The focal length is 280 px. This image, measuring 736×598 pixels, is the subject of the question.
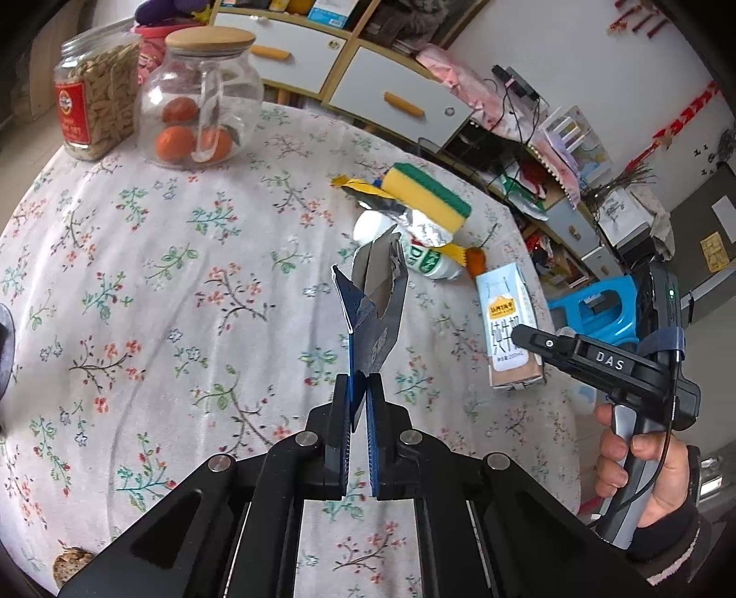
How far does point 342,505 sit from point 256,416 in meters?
0.085

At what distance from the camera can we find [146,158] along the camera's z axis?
0.189 meters

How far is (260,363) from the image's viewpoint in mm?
178

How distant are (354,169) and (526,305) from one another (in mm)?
248

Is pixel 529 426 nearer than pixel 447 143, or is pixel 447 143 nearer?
pixel 529 426

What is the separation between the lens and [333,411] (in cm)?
9.0

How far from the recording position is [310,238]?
0.241 metres

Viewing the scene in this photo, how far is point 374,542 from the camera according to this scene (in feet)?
0.502

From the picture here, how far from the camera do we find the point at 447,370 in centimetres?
25.5

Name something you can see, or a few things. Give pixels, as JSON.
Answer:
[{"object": "carton", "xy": [508, 321]}, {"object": "red label", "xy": [73, 113]}]

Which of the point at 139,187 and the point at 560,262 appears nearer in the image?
the point at 139,187

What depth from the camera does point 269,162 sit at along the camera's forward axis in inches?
10.19

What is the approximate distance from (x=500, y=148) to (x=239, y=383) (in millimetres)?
1023

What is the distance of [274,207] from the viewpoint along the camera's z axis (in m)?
0.237

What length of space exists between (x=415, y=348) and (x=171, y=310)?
20.2 cm

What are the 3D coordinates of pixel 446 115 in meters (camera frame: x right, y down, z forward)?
(0.253, -0.568, 0.651)

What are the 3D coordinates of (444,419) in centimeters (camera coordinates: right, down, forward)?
(7.5, 9.7, 23.0)
